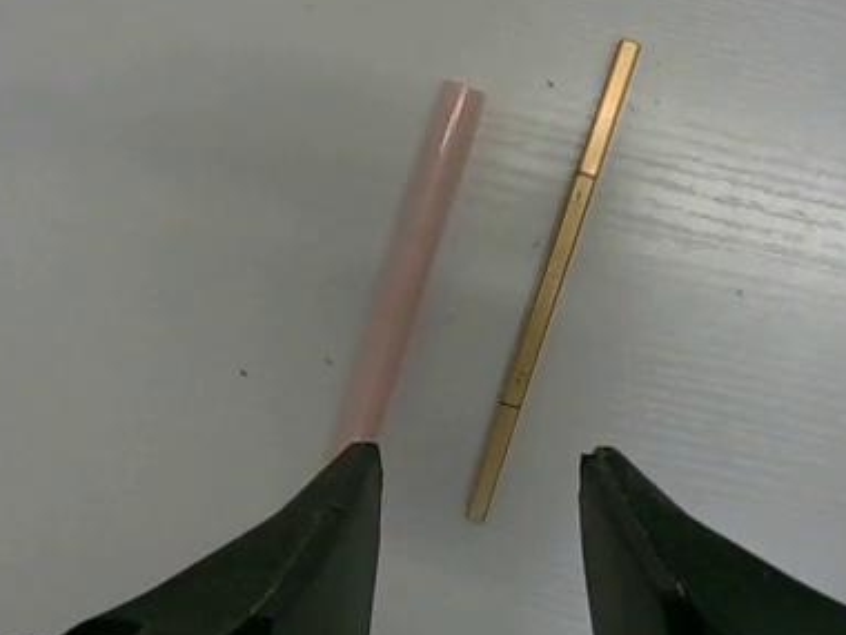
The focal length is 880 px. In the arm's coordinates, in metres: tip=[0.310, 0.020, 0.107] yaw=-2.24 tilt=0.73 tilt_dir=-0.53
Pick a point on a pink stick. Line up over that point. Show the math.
Pink stick: at (437, 174)
Spot straight below the gripper: (531, 353)
Error right in the image ≈ -0.029 m
Error up in the image ≈ 0.054 m
Image right, in the arm's axes = (cos(yaw), sin(yaw)) = (cos(-2.24), sin(-2.24)) = (-0.620, -0.784)
Image up, in the arm's axes = (-sin(yaw), cos(yaw)) = (0.784, -0.620)
Move = error right * image right + error up * image up = -0.029 * (-0.620, -0.784) + 0.054 * (0.784, -0.620) = (0.060, -0.011) m
New position = tip + move = (0.310, 0.020) + (0.060, -0.011) = (0.370, 0.009) m
Distance to move = sqrt(0.060^2 + (-0.011)^2) = 0.061 m
Lined up to begin with (within 0.02 m)? 0.061 >= 0.02, so no
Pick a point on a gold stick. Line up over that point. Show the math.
Gold stick: at (624, 63)
Spot straight below the gripper: (531, 353)
Error right in the image ≈ 0.027 m
Error up in the image ≈ 0.085 m
Image right, in the arm's axes = (cos(yaw), sin(yaw)) = (cos(-2.24), sin(-2.24)) = (-0.620, -0.784)
Image up, in the arm's axes = (-sin(yaw), cos(yaw)) = (0.784, -0.620)
Move = error right * image right + error up * image up = 0.027 * (-0.620, -0.784) + 0.085 * (0.784, -0.620) = (0.050, -0.074) m
New position = tip + move = (0.310, 0.020) + (0.050, -0.074) = (0.360, -0.054) m
Distance to move = sqrt(0.050^2 + (-0.074)^2) = 0.089 m
Lined up to begin with (within 0.02 m)? 0.089 >= 0.02, so no
